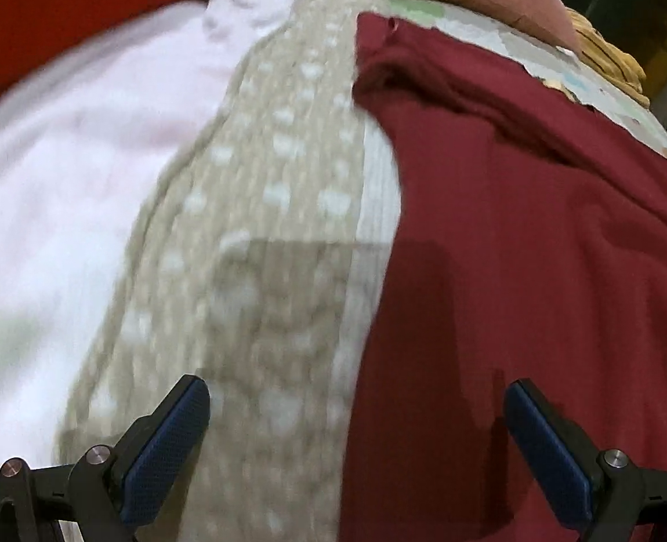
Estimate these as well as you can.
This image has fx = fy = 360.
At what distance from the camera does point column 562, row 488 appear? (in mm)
61 mm
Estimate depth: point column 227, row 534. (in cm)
8.8 cm
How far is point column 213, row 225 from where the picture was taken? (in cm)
14.8 cm
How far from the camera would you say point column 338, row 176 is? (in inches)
7.1 in
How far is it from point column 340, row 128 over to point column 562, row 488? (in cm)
20.4 cm
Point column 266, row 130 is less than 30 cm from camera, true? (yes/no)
yes
